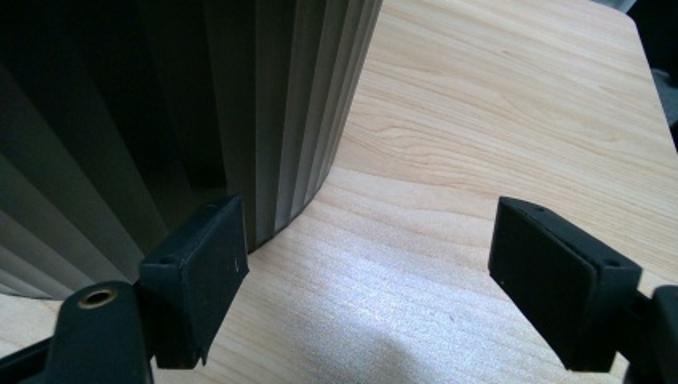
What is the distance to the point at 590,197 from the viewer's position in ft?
0.617

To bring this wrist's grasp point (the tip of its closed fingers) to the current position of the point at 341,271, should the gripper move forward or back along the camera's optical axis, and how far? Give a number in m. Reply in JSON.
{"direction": "forward", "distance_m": 0.029}

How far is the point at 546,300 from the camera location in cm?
7.7

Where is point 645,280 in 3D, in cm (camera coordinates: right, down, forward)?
(14.3, 4.1, 16.1)

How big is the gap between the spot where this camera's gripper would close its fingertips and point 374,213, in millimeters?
49

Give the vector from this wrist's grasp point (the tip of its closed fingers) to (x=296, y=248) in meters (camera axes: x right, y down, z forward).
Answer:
(-0.026, 0.017, 0.032)

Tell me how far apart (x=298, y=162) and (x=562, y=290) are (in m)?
0.080

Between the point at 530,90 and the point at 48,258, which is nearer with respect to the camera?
the point at 48,258

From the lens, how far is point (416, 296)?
0.457 feet

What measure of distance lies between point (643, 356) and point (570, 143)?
18.7 cm

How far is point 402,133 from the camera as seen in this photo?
0.639 ft

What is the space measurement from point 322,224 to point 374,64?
13.1 cm

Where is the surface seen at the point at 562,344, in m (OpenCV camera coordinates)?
(0.047, 0.032, 0.072)

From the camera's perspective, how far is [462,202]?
0.172 metres

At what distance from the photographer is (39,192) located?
6.8 cm

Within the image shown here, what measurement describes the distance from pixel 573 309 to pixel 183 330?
0.245ft

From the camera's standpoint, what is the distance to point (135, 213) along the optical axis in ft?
0.275

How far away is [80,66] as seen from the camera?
0.168 ft

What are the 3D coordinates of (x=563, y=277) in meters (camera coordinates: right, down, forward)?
(0.046, 0.018, 0.071)

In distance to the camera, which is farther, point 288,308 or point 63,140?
point 288,308

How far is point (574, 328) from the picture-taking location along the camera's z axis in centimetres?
6.9

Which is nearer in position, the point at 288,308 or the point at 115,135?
the point at 115,135

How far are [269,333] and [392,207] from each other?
7.8 centimetres

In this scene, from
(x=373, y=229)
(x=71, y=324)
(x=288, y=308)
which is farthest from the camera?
(x=373, y=229)

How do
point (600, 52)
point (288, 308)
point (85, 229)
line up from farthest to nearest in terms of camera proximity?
1. point (600, 52)
2. point (288, 308)
3. point (85, 229)

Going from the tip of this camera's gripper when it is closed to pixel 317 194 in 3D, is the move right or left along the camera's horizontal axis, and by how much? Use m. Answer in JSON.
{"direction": "left", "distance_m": 0.019}
